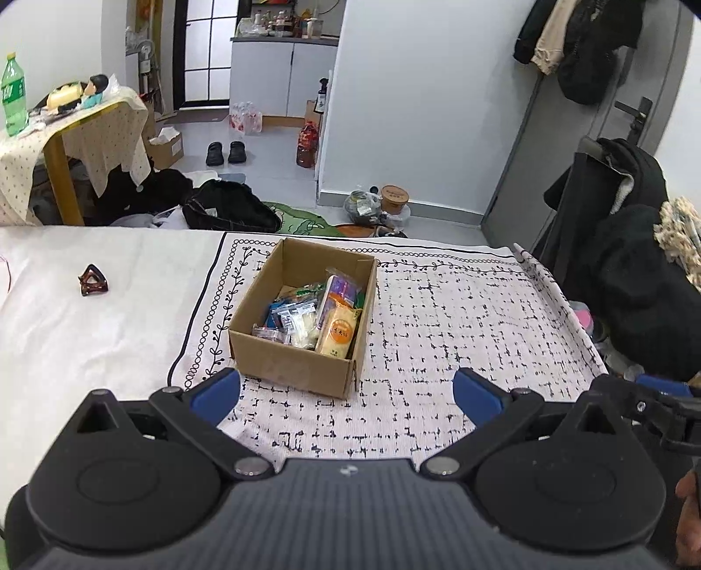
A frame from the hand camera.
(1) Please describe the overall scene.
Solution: The photo shows an indoor living space, with a dark gripper with blue pads in the foreground facing a surface covered in white and black-patterned fabric. An open cardboard box holding assorted packets rests on the fabric, and a small dark clip-like object lies to its left. In the background are a cloth-covered table, items scattered on the floor, a grey door with clothing hanging by it, and a further area with white cabinets.
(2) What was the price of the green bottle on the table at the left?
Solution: The price of the bottle cannot be determined from the photo.
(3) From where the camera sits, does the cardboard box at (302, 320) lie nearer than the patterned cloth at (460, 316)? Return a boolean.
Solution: True
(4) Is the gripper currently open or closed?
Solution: It is open.
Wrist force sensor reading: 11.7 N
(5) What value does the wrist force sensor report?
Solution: The wrist force sensor reports 11.7 N.
